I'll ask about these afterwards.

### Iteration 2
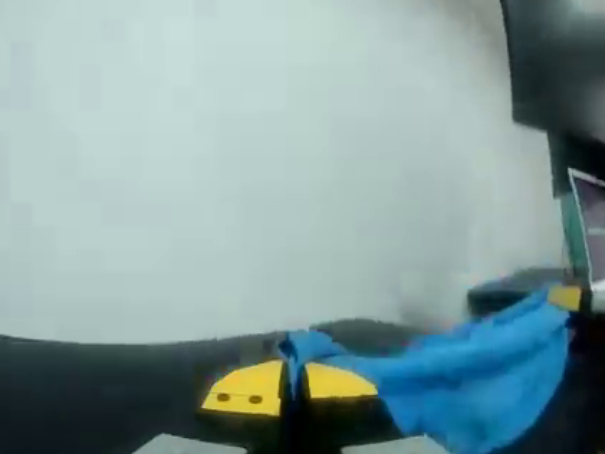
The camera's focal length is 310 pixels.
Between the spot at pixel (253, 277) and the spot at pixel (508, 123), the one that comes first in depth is the spot at pixel (253, 277).

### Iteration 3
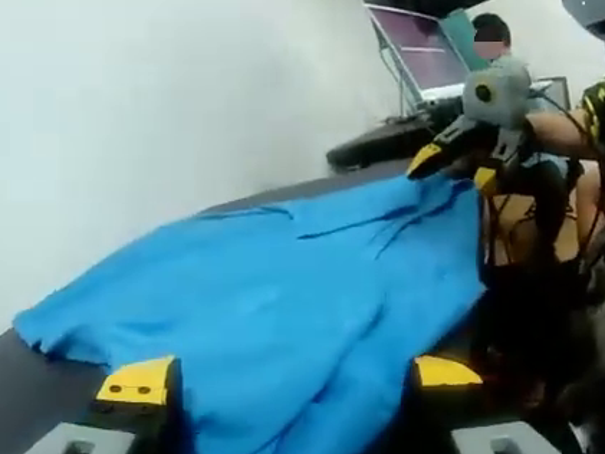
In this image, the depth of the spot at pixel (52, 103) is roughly 19 inches.
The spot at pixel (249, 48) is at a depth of 40 inches.
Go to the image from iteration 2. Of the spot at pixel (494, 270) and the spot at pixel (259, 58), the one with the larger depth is the spot at pixel (494, 270).

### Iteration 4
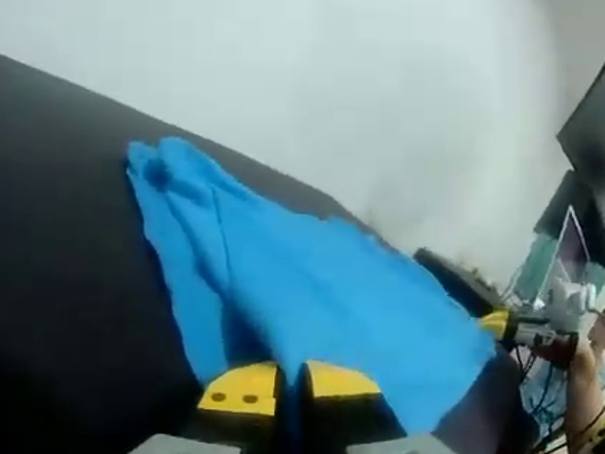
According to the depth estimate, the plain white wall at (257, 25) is 21 inches from the camera.

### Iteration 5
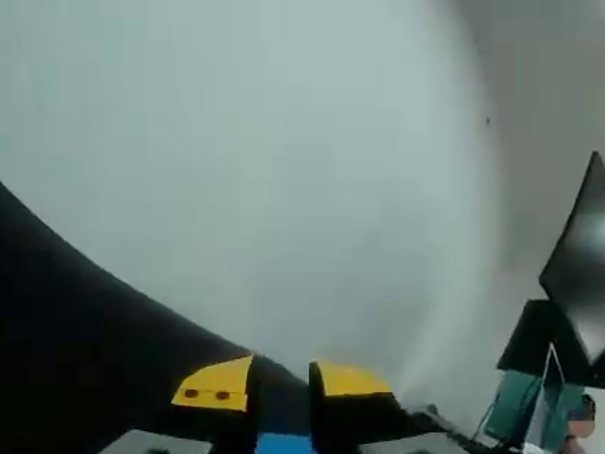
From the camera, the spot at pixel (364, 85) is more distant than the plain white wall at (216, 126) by 9 inches.
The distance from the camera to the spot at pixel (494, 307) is 81 inches.
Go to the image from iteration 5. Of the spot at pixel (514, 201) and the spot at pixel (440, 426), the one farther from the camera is the spot at pixel (514, 201).
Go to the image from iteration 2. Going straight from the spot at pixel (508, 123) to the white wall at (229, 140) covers 72 inches.
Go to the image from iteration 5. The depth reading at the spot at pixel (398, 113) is 33 inches.
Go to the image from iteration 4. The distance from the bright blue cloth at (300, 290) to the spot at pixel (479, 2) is 48 inches.
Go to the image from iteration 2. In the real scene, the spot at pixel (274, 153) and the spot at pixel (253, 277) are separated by 12 inches, point to point.
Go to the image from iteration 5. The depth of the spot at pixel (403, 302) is 43 inches.
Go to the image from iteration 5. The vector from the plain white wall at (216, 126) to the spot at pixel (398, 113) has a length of 23 inches.
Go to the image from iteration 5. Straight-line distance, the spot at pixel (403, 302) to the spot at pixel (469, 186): 26 inches.
